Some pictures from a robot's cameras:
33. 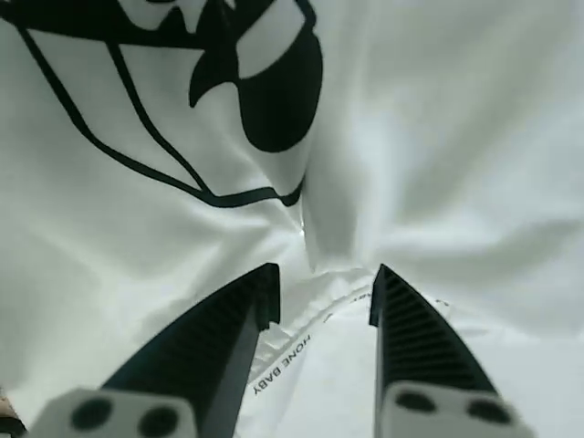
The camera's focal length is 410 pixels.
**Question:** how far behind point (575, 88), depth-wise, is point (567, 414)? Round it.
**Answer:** 7 centimetres

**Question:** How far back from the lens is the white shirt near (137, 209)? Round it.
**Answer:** 16 centimetres

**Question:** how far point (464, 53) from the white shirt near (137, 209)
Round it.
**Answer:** 13 centimetres

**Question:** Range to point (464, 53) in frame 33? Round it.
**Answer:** 12 centimetres

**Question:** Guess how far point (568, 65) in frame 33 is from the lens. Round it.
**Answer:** 12 centimetres

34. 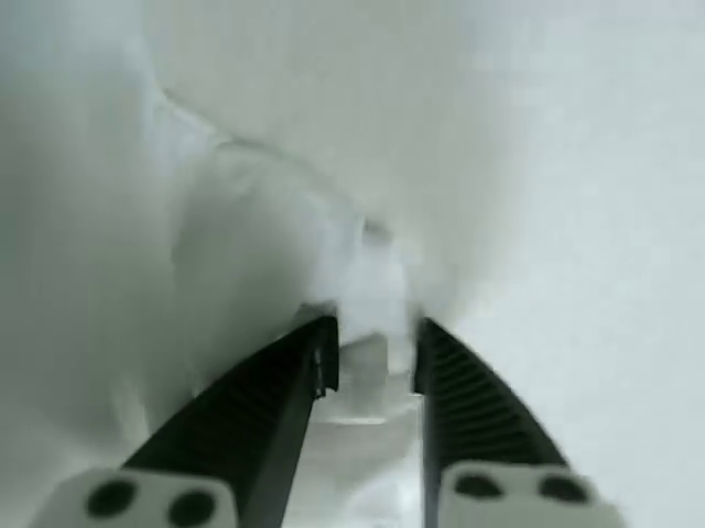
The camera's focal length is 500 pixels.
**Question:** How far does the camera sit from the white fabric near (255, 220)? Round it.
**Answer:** 12 centimetres

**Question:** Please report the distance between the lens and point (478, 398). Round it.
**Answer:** 10 centimetres

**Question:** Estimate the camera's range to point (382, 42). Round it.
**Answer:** 10 centimetres

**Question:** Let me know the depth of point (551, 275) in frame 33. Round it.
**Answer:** 15 centimetres

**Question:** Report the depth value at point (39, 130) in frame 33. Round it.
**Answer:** 15 centimetres

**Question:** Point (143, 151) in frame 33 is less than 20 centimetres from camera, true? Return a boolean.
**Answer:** True

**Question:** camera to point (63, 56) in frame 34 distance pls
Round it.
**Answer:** 11 centimetres

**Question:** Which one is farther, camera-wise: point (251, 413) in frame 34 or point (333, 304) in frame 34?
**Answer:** Point (333, 304) in frame 34

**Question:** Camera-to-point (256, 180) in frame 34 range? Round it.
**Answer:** 12 centimetres

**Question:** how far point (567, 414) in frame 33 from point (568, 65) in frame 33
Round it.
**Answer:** 17 centimetres

